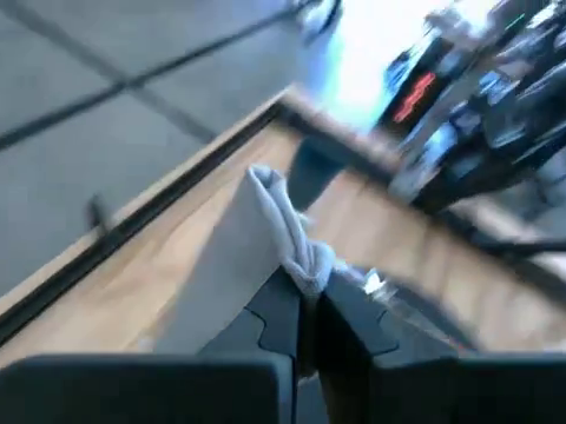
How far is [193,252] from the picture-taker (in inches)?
21.66

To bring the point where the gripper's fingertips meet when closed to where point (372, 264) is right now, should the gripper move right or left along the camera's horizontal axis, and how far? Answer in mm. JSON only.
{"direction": "right", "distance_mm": 148}

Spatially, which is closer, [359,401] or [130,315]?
[359,401]

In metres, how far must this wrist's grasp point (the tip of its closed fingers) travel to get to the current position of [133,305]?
0.415

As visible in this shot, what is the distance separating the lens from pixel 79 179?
1489mm

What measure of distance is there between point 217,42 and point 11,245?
197.3 centimetres

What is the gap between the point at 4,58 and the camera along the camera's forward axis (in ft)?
5.803

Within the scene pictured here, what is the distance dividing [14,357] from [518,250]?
2.733 ft

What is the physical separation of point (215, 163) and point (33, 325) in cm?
38.3

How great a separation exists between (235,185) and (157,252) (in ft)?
0.664

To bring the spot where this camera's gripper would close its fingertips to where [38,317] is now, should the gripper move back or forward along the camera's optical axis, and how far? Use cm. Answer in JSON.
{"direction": "forward", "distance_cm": 30.5}

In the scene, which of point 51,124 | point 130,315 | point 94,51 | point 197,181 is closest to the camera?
point 130,315

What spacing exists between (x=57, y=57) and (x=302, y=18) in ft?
7.172

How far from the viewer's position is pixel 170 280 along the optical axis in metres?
0.507

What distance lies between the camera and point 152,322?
1.512 ft

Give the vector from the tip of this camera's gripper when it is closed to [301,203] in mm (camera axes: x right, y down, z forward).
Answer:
(23, -35, 526)

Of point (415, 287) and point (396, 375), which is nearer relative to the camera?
point (396, 375)

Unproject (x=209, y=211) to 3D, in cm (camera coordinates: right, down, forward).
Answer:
(-11.9, -0.1, 61.2)

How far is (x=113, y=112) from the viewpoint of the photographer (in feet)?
5.939

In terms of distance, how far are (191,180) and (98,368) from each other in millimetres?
623

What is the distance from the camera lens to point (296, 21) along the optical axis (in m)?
3.348

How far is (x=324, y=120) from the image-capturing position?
0.878 metres

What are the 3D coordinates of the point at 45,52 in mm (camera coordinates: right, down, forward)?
(-1220, -820, 1915)

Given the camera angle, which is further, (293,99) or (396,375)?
(293,99)

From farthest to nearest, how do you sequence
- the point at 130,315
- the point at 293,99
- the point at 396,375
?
the point at 293,99
the point at 130,315
the point at 396,375

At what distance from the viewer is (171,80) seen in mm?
2159

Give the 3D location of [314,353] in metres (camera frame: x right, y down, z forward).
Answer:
(0.007, 0.034, 0.091)
